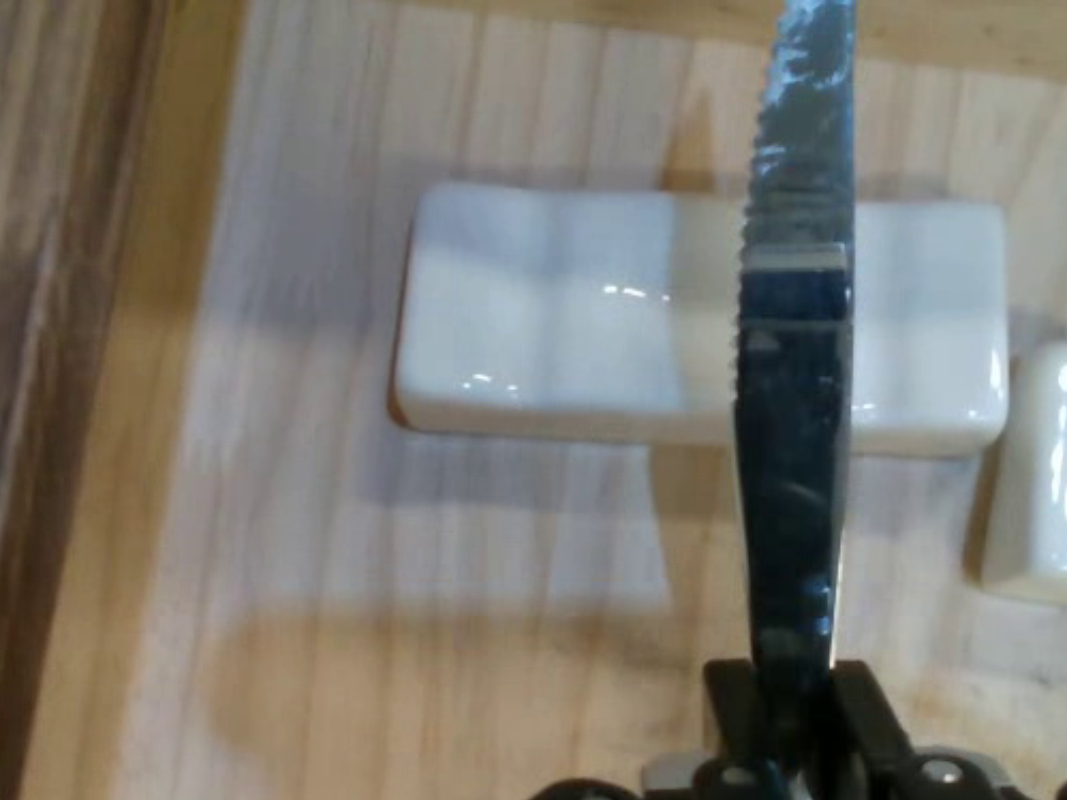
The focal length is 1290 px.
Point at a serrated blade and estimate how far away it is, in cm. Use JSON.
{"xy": [800, 204], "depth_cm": 15.3}
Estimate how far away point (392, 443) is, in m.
0.243
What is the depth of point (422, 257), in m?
0.228
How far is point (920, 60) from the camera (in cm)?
24.5
